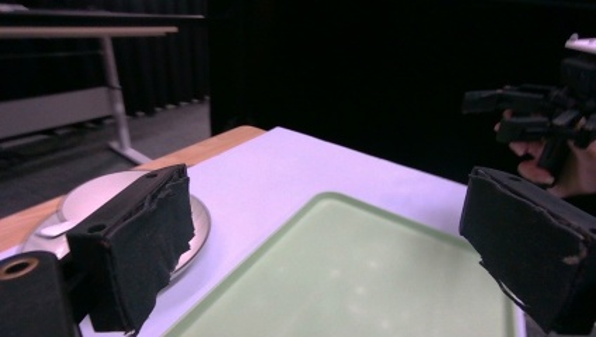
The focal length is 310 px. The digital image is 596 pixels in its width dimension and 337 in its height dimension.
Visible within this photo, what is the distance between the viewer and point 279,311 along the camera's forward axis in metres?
0.296

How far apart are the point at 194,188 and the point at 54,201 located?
0.201m

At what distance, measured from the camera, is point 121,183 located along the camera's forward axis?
13.92 inches

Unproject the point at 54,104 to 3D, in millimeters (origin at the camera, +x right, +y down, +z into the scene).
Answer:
(-1218, -321, 1511)

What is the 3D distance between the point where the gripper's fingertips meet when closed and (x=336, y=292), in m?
0.244

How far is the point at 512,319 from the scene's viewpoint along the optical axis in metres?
0.305

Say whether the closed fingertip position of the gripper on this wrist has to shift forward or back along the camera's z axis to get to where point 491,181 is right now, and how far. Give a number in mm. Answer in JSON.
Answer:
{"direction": "back", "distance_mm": 29}

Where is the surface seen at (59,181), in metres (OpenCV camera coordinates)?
(-1.210, 0.066, 1.537)

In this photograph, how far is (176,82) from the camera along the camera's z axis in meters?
2.456

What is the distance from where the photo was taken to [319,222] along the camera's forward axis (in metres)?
0.424

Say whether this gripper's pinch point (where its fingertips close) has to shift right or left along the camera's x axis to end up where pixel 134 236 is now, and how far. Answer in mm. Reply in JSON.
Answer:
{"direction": "left", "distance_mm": 46}

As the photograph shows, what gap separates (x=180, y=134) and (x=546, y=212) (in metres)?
2.248

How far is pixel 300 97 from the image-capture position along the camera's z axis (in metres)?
1.489

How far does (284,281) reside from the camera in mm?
328

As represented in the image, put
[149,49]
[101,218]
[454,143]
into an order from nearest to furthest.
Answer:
[101,218] < [454,143] < [149,49]

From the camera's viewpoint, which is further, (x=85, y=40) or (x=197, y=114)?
(x=197, y=114)

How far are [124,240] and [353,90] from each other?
1.312 meters

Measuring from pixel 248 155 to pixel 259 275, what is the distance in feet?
0.989

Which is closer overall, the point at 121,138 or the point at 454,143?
the point at 454,143

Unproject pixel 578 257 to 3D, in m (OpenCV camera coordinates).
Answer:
(0.056, 0.018, 0.061)

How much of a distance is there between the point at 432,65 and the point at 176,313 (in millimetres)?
1099

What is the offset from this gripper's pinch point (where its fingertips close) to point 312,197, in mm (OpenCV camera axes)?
(12, 35, 343)

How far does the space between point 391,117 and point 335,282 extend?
39.59 inches

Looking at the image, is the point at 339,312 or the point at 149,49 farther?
the point at 149,49

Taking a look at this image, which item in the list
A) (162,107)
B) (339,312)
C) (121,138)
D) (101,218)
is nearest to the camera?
(101,218)

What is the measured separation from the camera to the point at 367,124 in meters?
1.300

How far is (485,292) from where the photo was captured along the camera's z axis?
340 millimetres
